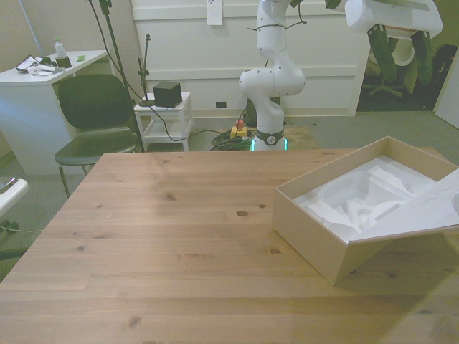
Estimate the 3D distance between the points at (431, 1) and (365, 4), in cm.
17.5
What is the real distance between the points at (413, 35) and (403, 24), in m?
0.063
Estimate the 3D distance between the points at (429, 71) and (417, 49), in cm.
5.4
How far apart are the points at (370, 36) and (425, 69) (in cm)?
12.2
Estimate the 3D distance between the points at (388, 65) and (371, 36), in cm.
6.4
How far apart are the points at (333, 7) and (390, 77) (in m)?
0.254
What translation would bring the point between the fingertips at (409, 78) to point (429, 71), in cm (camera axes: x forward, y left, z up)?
0.6, -3.9, 1.5
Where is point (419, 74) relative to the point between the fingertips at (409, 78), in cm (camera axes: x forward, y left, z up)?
2.3, -3.4, 1.6
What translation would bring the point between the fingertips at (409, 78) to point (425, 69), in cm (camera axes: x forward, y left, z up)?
1.2, -3.7, 2.0
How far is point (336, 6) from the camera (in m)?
0.629
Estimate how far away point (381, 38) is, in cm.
49.1
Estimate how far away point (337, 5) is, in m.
0.624
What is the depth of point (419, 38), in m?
0.530
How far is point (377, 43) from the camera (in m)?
0.501
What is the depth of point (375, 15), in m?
0.485
